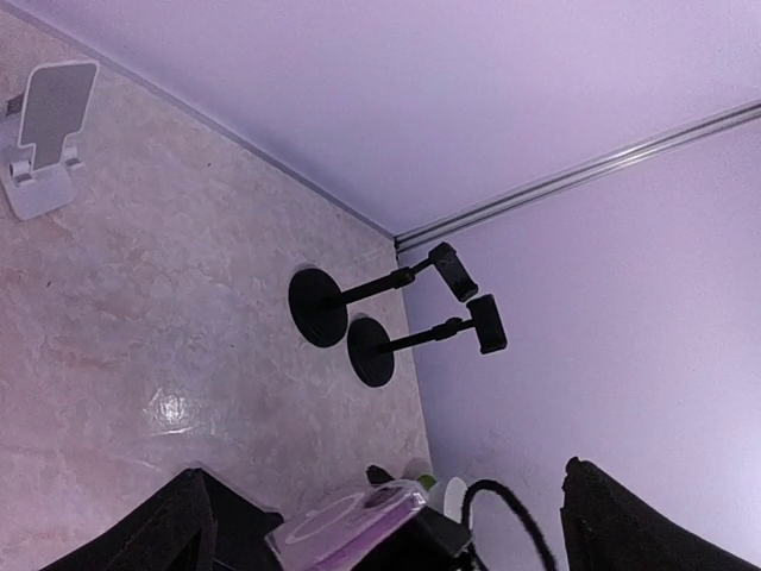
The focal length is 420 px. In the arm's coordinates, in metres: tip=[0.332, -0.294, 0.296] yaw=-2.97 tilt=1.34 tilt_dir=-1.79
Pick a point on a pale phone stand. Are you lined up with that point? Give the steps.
Pale phone stand: pixel (38, 159)
Where the gripper would land, going straight down: (53, 490)
Error right in the image: about -0.127 m
Error up in the image: about 0.213 m
Image right, in the arm's axes = (cos(yaw), sin(yaw)) = (cos(-2.97), sin(-2.97)) = (-0.985, -0.171)
Image up, in the arm's axes = (-sin(yaw), cos(yaw)) = (0.171, -0.985)
Move = error right * image right + error up * image up = -0.127 * (-0.985, -0.171) + 0.213 * (0.171, -0.985) = (0.162, -0.188) m
Goal = tip + move = (0.332, -0.294) + (0.162, -0.188) = (0.494, -0.482) m
Length of the move = sqrt(0.162^2 + (-0.188)^2) = 0.248 m
Lined up (within 0.02 m)? 0.248 >= 0.02, so no
